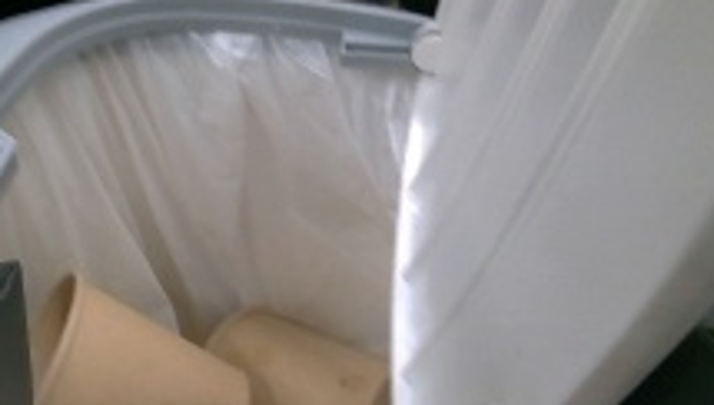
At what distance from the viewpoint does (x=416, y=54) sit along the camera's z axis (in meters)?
0.235

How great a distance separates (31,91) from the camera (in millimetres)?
223

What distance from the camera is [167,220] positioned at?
0.296 m

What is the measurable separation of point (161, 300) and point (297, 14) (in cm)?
14.0

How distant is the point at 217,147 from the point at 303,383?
0.106 m

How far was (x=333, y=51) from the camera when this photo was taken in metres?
0.247

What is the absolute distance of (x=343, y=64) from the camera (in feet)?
0.794

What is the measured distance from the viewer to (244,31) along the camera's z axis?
0.818ft

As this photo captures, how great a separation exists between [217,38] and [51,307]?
12.1 centimetres

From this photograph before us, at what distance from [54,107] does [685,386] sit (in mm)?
218

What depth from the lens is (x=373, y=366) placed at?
307 mm

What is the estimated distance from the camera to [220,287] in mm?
330

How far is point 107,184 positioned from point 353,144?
97 millimetres

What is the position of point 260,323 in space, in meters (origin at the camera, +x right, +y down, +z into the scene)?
(-0.045, 0.056, 0.330)

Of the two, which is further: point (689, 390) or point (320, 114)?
point (320, 114)

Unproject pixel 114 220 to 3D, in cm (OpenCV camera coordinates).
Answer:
(-9.7, 0.7, 28.0)

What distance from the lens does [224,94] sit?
0.856ft

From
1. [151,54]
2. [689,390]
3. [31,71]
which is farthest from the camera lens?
[151,54]

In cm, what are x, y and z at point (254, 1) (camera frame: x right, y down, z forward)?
(-3.5, -6.8, 24.7)

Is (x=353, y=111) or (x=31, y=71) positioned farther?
(x=353, y=111)

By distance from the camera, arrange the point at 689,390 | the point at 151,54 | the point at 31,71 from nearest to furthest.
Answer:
the point at 689,390 < the point at 31,71 < the point at 151,54
